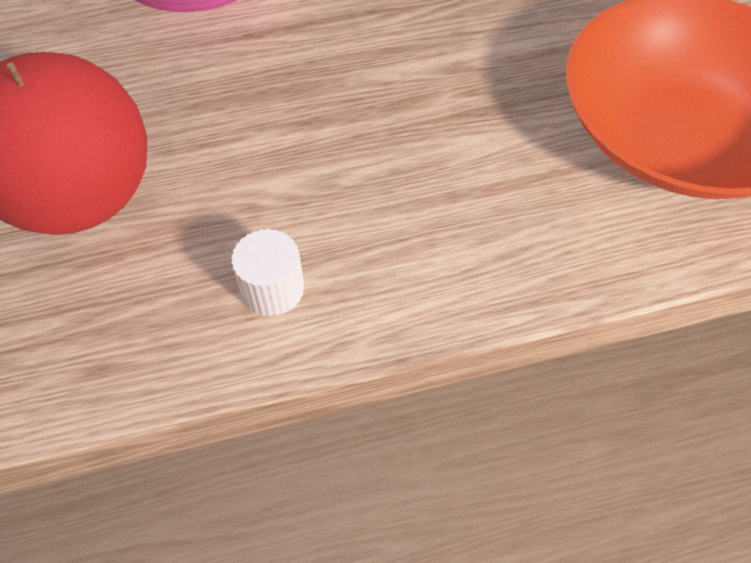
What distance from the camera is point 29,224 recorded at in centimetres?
32.2

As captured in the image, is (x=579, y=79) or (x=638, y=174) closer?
(x=638, y=174)

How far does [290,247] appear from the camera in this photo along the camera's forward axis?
32.2cm

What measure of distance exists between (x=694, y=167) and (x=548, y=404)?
25.88 inches

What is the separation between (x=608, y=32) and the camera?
38.8cm

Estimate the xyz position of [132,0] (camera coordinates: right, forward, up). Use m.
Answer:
(-0.136, 0.436, 0.157)

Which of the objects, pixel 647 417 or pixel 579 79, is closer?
pixel 579 79

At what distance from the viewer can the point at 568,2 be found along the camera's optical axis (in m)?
0.435

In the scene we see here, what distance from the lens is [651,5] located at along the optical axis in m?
0.390

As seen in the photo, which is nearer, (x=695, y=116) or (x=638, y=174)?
(x=638, y=174)

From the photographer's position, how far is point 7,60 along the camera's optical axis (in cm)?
32.0

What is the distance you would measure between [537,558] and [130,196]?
72.1 cm

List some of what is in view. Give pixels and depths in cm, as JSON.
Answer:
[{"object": "bowl", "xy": [669, 93], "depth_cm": 39.5}]

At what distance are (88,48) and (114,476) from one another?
0.658 m

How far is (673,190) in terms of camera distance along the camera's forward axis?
1.104 ft

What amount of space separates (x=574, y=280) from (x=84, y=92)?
8.64 inches

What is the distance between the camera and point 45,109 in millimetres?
302

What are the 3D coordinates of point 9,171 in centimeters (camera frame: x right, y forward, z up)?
(-14.1, 30.2, 4.3)
